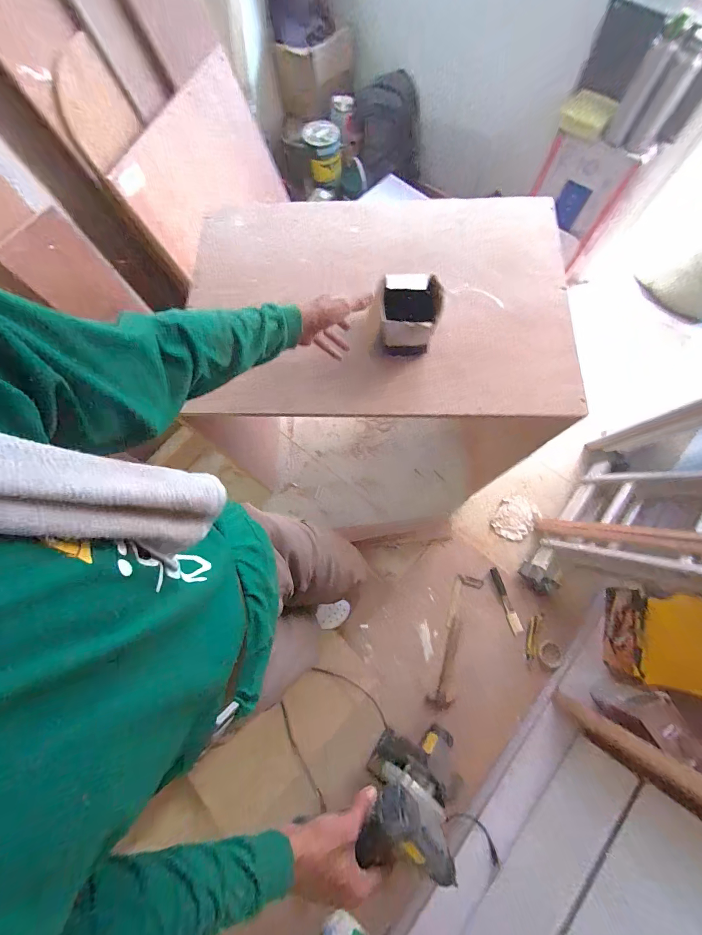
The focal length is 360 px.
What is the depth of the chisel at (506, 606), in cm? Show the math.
Opposite edges: (490, 567), (520, 635)
Real span ≈ 27.9 cm
Span in pixels = √((520 - 490)² + (635 - 567)²) = 74 px
Distance = focal length · real span / span in pixels = 360 · 27.9 / 74 = 135.7 cm
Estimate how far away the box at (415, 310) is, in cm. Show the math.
Opposite edges: (411, 274), (411, 355)
Real span ≈ 16.6 cm
Span in pixels = 355 - 274 = 81 px
Distance = focal length · real span / span in pixels = 360 · 16.6 / 81 = 73.8 cm
